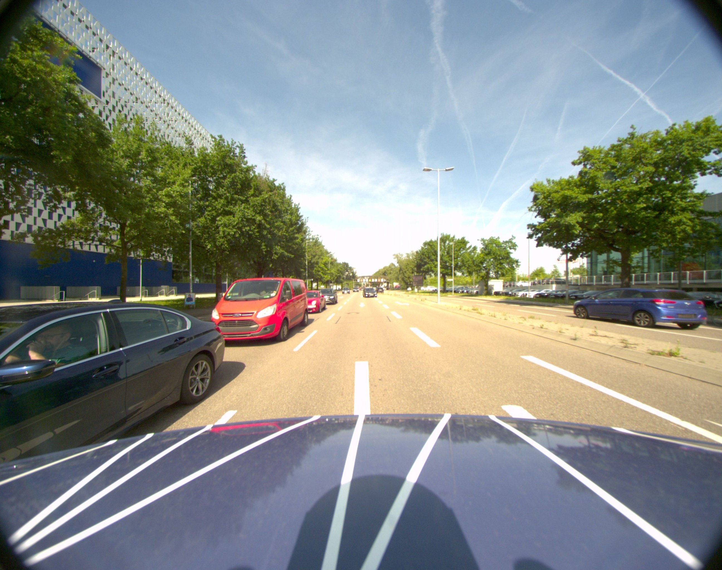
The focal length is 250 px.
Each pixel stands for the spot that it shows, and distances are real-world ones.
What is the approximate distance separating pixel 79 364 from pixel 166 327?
0.93 meters

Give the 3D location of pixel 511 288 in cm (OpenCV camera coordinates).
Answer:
(3734, 19, 6353)

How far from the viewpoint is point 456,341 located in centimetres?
729

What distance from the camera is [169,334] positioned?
3.52m

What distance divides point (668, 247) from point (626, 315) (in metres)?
12.6

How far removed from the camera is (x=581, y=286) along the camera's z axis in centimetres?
4415

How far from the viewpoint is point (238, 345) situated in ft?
22.2

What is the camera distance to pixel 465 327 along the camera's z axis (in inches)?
380

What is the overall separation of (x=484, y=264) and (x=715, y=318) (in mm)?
33018

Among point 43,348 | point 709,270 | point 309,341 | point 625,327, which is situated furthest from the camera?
point 709,270

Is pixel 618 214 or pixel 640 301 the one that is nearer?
pixel 640 301

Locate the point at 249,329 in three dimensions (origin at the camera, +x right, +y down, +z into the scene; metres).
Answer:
(-2.96, 1.09, 6.64)

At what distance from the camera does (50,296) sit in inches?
824

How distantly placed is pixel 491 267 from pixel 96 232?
39.9 meters

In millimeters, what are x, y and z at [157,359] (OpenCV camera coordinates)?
(-2322, 813, 2876)

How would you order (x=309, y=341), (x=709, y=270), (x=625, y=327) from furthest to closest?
(x=709, y=270), (x=625, y=327), (x=309, y=341)

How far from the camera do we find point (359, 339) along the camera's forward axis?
8.02 metres

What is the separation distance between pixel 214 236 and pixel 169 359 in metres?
22.2

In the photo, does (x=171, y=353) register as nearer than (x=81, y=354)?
No

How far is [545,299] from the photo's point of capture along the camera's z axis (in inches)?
1024

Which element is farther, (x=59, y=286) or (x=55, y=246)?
(x=59, y=286)

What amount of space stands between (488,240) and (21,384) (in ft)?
136

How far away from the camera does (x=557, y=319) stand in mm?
12518
